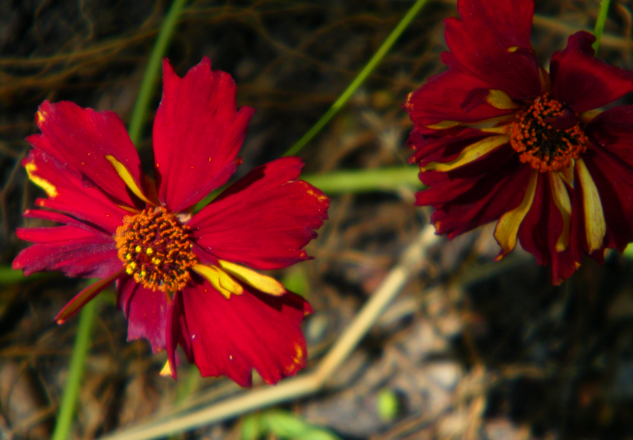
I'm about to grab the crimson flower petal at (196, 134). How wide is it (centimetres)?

0.9

